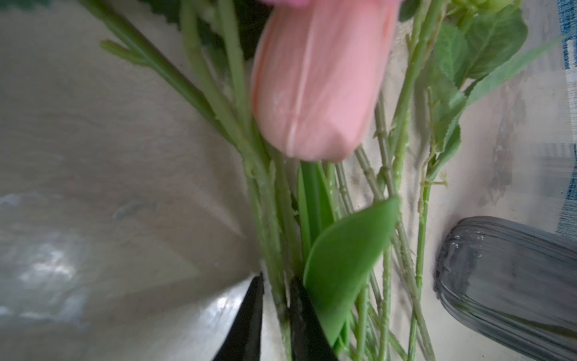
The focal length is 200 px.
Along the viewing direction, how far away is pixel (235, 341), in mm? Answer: 60 mm
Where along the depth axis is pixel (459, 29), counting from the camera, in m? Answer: 0.14 m
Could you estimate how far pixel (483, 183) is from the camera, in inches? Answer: 9 in
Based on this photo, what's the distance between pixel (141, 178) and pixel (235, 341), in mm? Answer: 61 mm
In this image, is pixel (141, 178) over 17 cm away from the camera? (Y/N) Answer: N
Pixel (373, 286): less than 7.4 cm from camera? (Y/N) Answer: N
